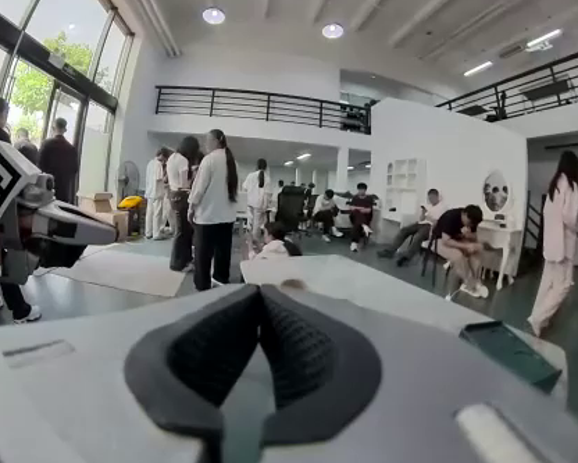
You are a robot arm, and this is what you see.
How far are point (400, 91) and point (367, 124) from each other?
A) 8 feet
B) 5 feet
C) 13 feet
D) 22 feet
A
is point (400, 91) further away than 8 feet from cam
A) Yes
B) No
A
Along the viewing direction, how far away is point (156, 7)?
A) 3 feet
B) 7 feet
B
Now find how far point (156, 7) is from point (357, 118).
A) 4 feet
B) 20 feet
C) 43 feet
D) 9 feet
B
